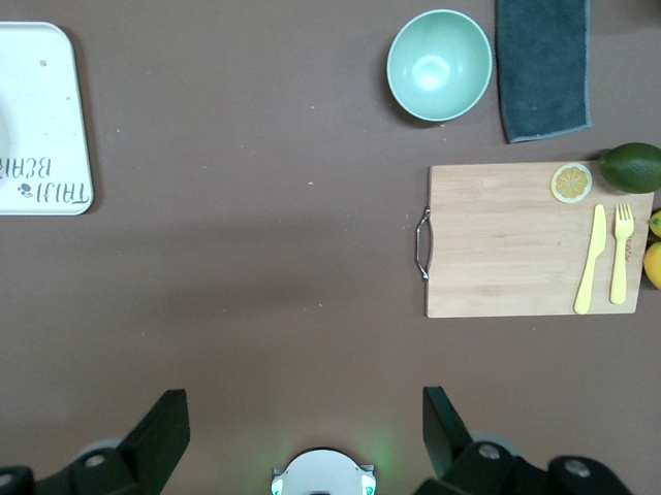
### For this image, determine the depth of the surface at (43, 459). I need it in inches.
28.1 inches

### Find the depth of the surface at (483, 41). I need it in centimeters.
50.3 centimeters

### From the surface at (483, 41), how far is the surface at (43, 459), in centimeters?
98.3 centimeters

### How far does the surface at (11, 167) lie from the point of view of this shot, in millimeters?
592 millimeters

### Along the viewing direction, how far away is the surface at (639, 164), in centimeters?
51.4 centimeters

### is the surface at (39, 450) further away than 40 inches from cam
no

